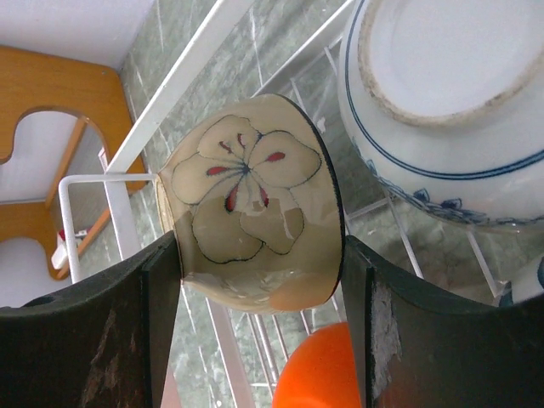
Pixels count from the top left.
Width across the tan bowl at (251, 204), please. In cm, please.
6.4
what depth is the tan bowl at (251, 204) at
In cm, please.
12.4
